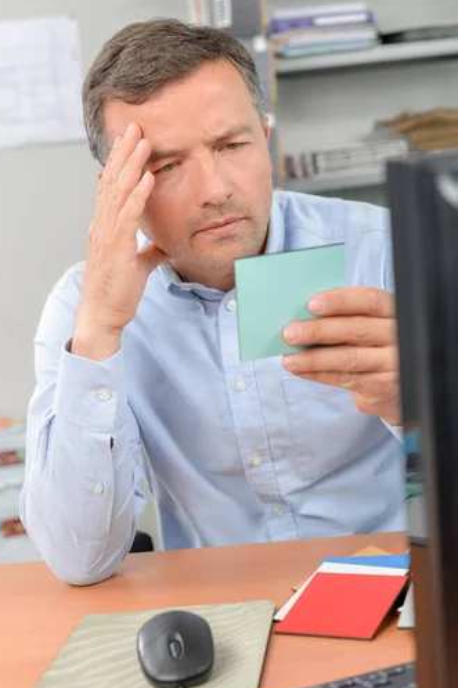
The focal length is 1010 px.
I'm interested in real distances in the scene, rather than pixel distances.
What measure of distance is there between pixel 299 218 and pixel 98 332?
44cm

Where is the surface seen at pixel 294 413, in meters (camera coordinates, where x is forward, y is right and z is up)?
(1.44, 0.09, -0.10)

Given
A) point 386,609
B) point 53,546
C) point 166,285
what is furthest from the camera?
point 166,285

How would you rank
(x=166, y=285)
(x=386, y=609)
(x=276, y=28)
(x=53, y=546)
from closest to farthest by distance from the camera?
(x=386, y=609)
(x=53, y=546)
(x=166, y=285)
(x=276, y=28)

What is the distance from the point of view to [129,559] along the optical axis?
134cm

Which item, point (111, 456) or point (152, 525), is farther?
point (152, 525)

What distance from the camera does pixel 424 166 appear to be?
1.82ft

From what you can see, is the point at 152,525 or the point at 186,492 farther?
the point at 152,525

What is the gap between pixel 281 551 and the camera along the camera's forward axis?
127 centimetres

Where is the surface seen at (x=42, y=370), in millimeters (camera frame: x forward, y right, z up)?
(1409, -260, -37)

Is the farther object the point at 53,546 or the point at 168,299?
the point at 168,299

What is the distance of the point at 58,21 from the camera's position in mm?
3134

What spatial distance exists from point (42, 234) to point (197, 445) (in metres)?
1.88

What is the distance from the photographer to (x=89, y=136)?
5.07 ft

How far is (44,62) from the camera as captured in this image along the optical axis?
3151 mm

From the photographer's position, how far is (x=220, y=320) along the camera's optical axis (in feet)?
4.79

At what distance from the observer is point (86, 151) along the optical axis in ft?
10.4

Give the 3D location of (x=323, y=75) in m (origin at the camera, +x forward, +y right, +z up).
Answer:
(3.10, 0.29, 0.82)

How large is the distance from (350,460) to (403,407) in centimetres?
88

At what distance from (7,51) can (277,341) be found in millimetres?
2374

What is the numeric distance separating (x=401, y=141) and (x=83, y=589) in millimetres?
2064

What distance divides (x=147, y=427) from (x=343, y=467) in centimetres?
29

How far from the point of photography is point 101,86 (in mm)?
1428
